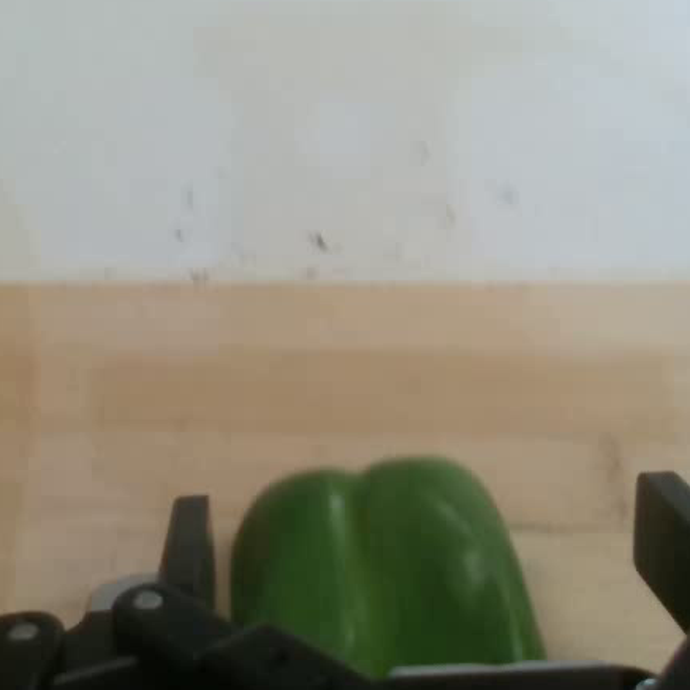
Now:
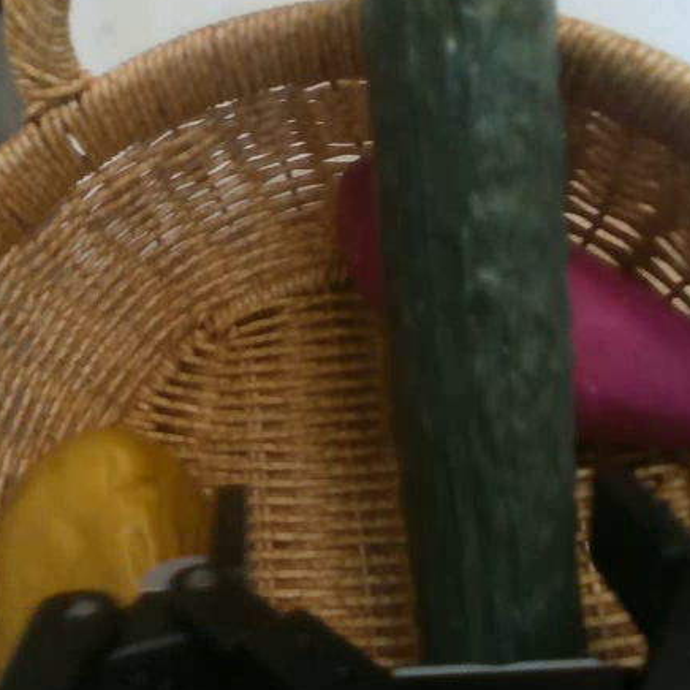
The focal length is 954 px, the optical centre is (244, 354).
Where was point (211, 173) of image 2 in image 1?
out of view
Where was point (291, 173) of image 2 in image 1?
out of view
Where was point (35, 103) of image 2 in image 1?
out of view
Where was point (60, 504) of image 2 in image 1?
out of view
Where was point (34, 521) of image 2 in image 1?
out of view
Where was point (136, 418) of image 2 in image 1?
out of view
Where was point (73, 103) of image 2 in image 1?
out of view
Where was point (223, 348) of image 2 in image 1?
out of view
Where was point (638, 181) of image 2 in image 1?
out of view
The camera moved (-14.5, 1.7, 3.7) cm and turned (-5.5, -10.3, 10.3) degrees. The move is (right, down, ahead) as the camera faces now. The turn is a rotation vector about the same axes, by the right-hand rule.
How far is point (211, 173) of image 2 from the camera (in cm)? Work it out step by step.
Same point in image 1: out of view, so can't triangulate
Depth ≈ 26.7 cm
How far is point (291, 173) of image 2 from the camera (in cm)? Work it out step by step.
Same point in image 1: out of view, so can't triangulate
Depth ≈ 26.8 cm
